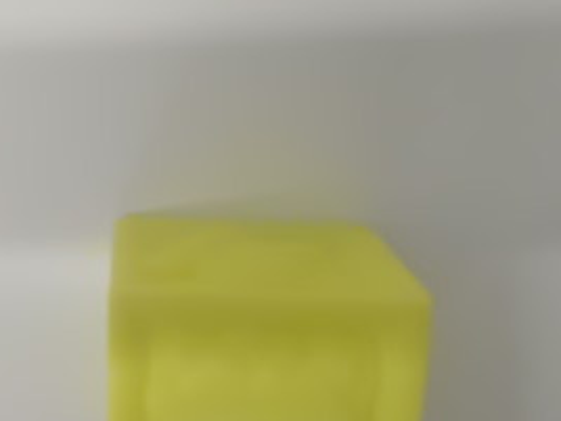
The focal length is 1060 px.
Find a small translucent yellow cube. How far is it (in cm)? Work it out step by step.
Location: (268, 342)
Edges: (109, 396), (420, 410)
Span in the image = sqrt((420 - 109)^2 + (410 - 396)^2) = 311 px
Real span: about 5.3 cm
Distance from the camera = focal length * real span / span in the image = 1060 * 5.3 / 311 = 18.1 cm
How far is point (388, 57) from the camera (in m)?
0.21
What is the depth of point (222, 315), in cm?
17.7
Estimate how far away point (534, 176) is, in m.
0.22
